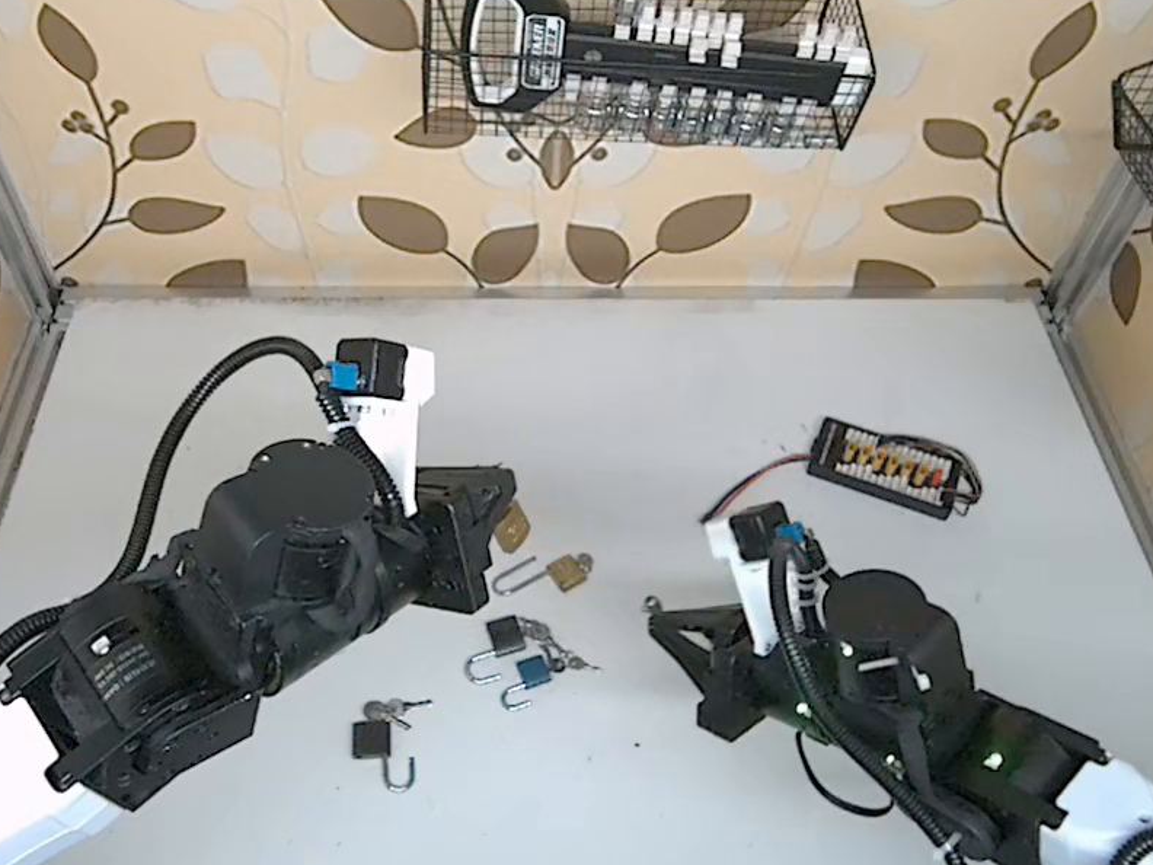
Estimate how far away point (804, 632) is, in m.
0.73
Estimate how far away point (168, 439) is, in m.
0.59
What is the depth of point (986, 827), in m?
0.57
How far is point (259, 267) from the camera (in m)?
1.25
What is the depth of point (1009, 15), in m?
1.00
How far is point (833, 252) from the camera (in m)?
1.22
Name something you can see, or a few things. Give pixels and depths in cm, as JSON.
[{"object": "black socket holder rail", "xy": [516, 60], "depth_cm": 87.5}, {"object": "back wire basket", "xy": [686, 40], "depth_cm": 84.0}, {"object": "black padlock open shackle", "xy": [370, 739], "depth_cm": 89.8}]
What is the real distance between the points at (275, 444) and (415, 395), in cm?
11.1
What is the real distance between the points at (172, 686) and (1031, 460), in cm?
92.9
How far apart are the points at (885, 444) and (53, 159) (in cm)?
91.2
